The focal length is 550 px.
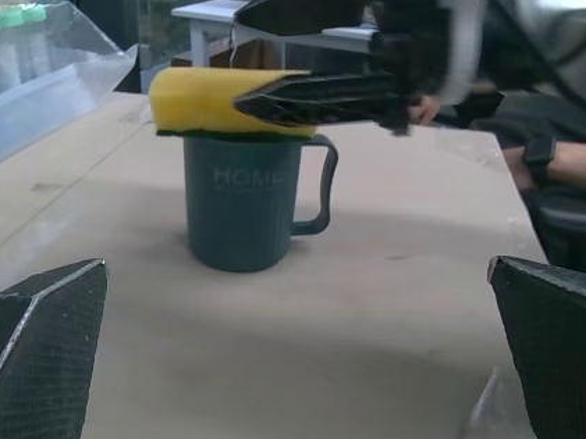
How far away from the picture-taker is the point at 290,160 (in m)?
0.333

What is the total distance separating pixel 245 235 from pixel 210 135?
0.229 feet

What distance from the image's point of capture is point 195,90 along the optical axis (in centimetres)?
30.0

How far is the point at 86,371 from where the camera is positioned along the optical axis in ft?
0.277

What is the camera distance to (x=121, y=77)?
25.10 inches

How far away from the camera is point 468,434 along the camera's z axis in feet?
0.849

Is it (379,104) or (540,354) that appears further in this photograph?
(379,104)

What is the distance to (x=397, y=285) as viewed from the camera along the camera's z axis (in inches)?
14.34

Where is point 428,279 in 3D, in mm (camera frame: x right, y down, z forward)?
(89, 41, 371)

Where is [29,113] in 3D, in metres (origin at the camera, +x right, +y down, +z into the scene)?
(-0.264, -0.107, 0.538)

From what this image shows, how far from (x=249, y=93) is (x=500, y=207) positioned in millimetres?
285

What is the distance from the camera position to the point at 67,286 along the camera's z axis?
0.079 m

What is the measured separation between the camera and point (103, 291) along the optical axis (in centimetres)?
9.5

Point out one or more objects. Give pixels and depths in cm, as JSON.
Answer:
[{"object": "yellow sponge", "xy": [208, 100], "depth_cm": 30.0}, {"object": "mug", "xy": [238, 206], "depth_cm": 33.8}]

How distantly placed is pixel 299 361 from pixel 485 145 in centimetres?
45.3

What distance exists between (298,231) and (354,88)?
0.144 m

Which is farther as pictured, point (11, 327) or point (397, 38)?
point (397, 38)

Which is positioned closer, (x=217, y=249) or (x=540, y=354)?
(x=540, y=354)
